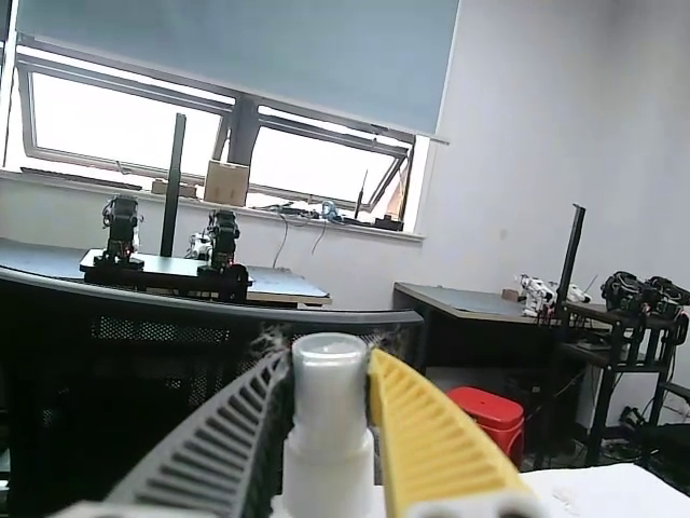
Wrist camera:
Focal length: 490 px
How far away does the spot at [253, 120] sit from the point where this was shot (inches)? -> Roughly 77.3 in
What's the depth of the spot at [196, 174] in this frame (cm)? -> Roughly 194.9 cm
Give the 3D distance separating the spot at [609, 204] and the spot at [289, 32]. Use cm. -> Roughly 179.3 cm
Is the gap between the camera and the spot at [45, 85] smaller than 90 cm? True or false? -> False
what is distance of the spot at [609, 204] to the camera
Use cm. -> Roughly 249.2 cm
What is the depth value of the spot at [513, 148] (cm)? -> Roughly 227.5 cm
